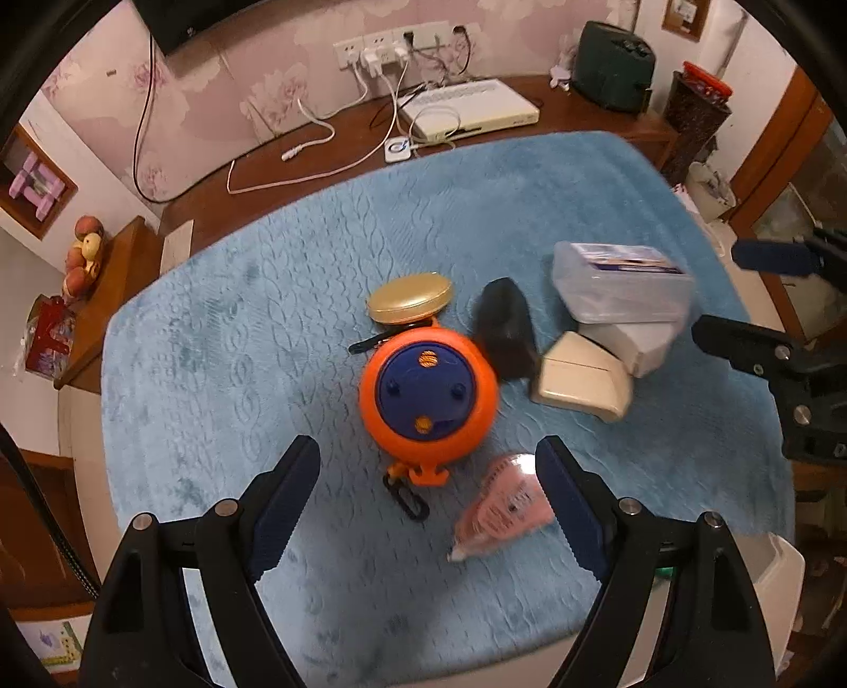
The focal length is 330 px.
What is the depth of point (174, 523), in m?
0.062
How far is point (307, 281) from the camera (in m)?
0.233
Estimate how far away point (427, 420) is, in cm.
16.4
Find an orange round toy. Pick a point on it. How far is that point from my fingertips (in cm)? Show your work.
Where the fingertips would meet: pixel (423, 439), depth ≈ 13.1 cm
Orange round toy: pixel (427, 388), depth ≈ 16.8 cm
Forward = object depth - fingertip depth = 16.8 - 13.1 = 3.7 cm
Right of the fingertips ≈ 0.2 cm
Down from the fingertips ≈ -1.7 cm
Total distance = √(forward² + right² + down²) = √(3.7² + 0.2² + (-1.7)²) = 4.1 cm
